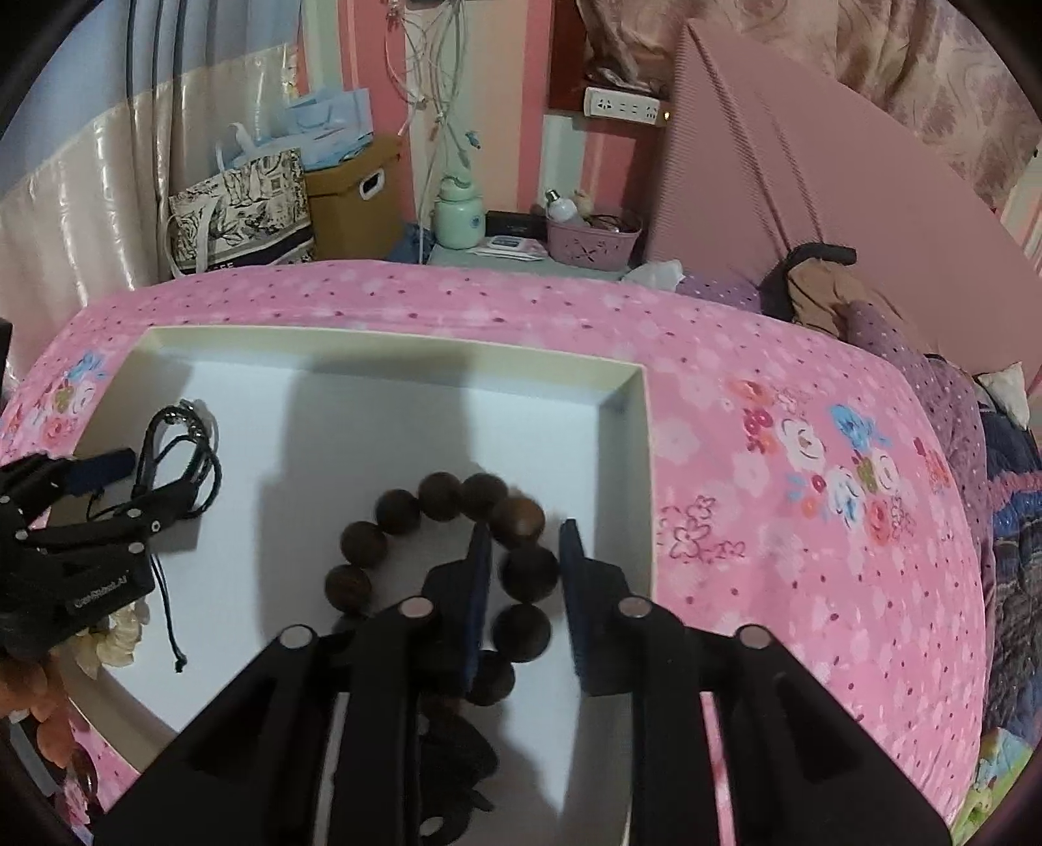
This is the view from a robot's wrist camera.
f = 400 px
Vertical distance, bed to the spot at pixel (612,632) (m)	0.075
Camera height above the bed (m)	0.154
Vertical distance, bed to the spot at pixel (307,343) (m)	0.016
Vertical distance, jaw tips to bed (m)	0.027
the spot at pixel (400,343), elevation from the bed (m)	0.020
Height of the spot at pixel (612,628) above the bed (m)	0.075
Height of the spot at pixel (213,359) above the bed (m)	0.000
